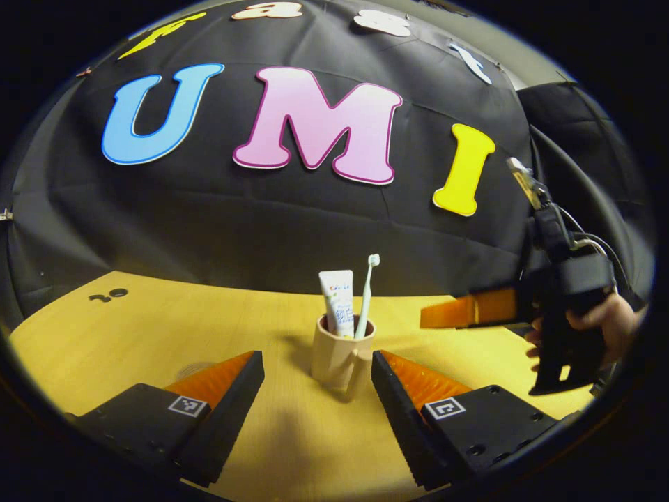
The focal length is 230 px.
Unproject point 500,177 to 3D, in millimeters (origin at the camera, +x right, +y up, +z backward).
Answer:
(559, 280, -555)

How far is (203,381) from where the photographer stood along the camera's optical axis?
85 mm

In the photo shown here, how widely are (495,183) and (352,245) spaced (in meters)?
0.539

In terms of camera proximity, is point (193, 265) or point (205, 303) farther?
point (193, 265)

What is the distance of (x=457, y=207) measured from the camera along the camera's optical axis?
0.562 m

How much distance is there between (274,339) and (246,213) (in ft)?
1.011

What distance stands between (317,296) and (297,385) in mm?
314

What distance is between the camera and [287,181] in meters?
0.457

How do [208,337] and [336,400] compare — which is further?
[208,337]

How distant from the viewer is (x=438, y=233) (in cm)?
58.0

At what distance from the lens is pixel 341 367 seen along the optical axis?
226 millimetres

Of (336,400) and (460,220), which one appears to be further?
(460,220)

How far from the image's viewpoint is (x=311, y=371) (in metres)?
0.264

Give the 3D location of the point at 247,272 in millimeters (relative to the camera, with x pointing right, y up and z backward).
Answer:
(-217, -60, -522)

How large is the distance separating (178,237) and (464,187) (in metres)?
0.778

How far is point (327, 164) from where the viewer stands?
46.2cm

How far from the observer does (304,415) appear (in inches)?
7.22

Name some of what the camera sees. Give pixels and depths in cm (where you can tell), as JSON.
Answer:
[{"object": "wooden desktop", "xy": [140, 328], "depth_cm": 24.9}, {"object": "white toothpaste tube", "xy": [338, 300]}, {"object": "pale toothbrush", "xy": [366, 294]}, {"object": "beige cup", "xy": [336, 355], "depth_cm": 22.2}]
